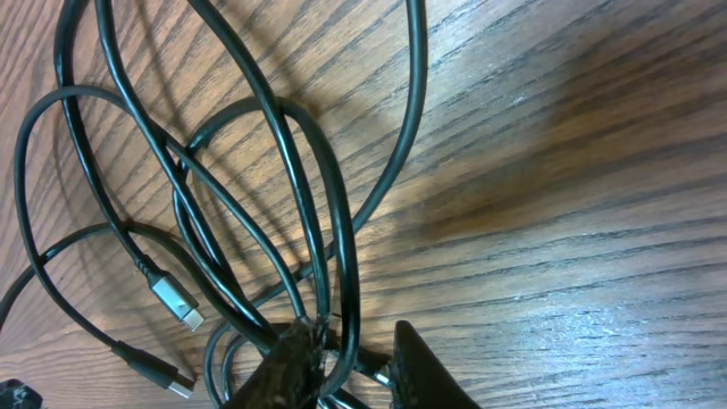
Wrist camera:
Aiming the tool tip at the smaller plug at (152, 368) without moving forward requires 11.7 cm left and 9.8 cm down.
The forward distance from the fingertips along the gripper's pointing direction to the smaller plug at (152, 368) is 7.5 cm.
